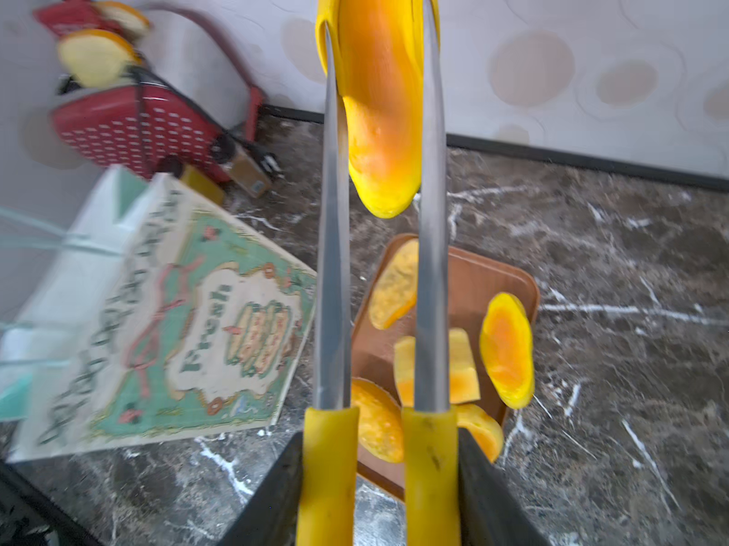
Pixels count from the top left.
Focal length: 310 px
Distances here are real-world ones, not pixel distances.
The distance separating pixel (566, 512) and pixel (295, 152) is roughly 63.0 cm.
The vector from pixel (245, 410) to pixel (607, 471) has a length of 42.3 cm.
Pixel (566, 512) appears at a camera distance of 33.2 cm.
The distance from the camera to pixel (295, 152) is 57.7 cm.
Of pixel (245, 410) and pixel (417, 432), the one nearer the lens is pixel (417, 432).
